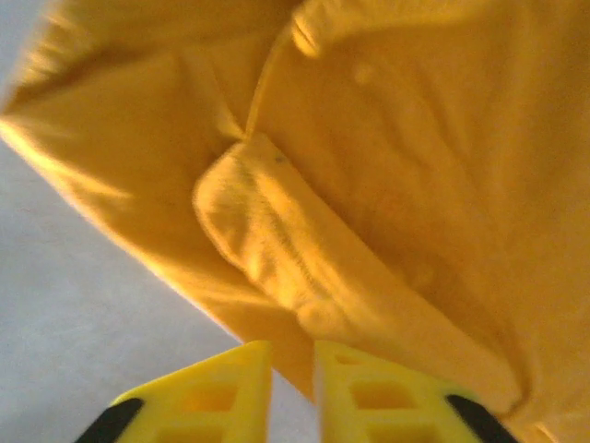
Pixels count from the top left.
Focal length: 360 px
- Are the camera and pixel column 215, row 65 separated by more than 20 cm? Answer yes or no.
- No.
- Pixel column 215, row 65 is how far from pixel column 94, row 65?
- About 3.9 cm.
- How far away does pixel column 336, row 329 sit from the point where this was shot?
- Pixel column 336, row 329 sits about 13.8 cm away.
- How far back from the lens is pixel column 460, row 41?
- Depth: 12.7 cm.
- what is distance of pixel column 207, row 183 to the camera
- 12.5 cm.
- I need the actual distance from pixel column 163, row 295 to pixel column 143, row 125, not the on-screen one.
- They're about 7.4 cm apart.
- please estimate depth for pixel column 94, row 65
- Close to 11.9 cm.
